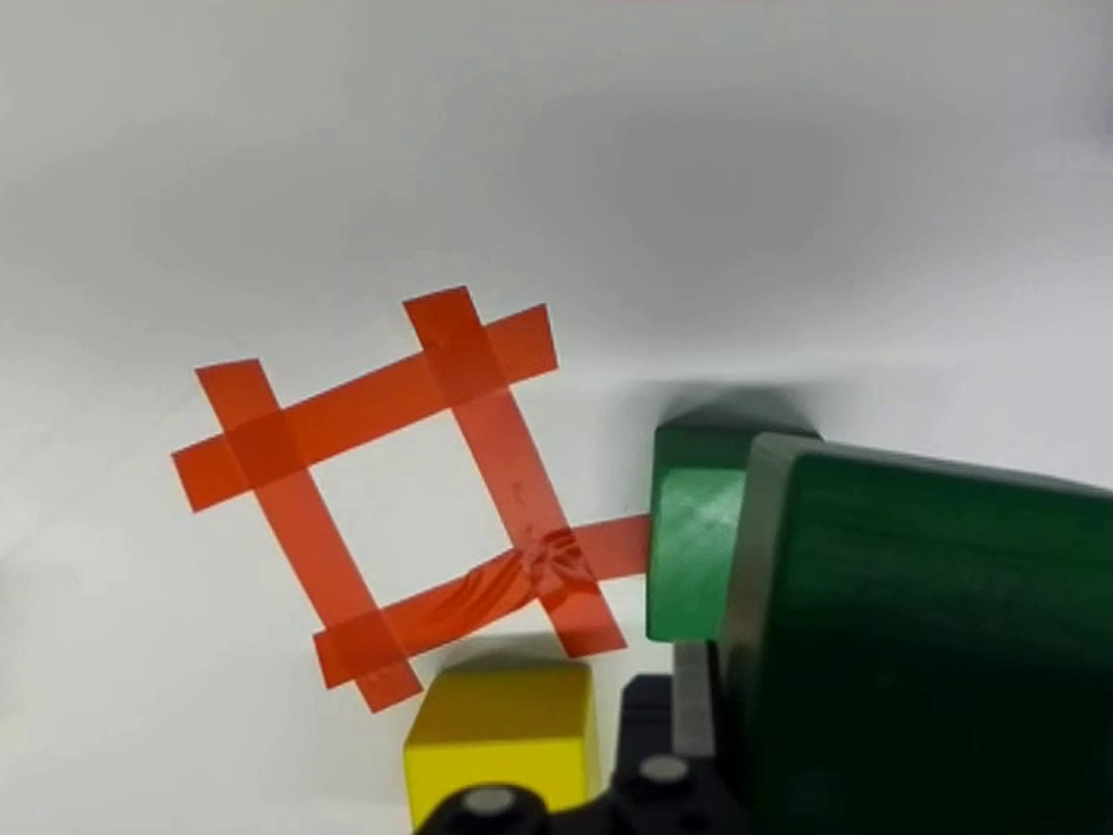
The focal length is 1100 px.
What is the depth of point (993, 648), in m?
0.135
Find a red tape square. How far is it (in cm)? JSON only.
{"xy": [513, 476], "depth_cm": 32.6}
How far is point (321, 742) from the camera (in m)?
0.350
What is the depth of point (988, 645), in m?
0.135
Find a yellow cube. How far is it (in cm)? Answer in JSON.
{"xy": [503, 735], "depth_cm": 30.1}
